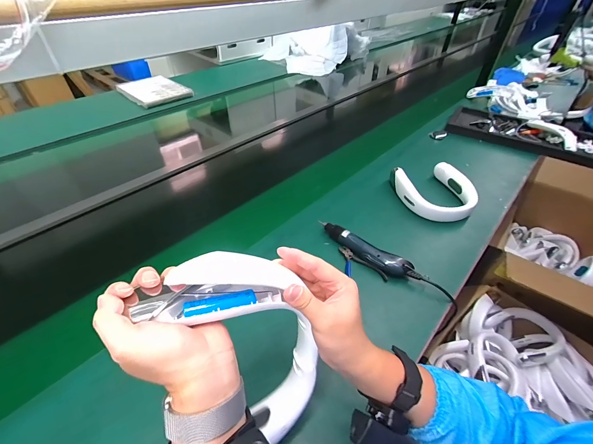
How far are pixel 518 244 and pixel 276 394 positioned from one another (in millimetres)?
1597

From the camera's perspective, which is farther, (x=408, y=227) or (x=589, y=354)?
(x=589, y=354)

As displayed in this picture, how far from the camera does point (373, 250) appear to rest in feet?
1.97

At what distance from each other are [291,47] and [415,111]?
1.01m

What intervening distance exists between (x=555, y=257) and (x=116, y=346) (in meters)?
1.97

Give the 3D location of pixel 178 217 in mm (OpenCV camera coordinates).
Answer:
(-592, -22, 1422)

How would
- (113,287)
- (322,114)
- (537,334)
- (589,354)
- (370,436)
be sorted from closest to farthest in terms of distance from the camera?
(113,287)
(370,436)
(589,354)
(537,334)
(322,114)

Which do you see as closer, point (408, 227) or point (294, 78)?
point (408, 227)

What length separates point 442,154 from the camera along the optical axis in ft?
3.33

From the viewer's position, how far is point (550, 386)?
924 millimetres

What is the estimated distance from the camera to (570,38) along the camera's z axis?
1.58m

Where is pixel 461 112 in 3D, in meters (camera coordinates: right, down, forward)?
(0.714, -0.478, 1.225)

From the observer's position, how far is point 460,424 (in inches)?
12.24

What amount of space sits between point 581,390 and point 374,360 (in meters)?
1.09

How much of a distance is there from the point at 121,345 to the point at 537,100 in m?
1.68

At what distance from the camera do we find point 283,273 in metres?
0.31

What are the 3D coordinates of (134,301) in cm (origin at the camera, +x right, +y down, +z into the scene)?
(-14.7, 7.2, 25.7)

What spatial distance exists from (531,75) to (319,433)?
6.991 feet

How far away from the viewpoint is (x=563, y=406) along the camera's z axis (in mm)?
896

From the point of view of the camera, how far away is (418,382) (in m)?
0.31

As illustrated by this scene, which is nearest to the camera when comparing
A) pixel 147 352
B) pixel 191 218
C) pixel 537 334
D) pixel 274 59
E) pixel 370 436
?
pixel 147 352

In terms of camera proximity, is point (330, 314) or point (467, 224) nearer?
point (330, 314)

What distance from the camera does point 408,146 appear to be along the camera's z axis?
1032 millimetres
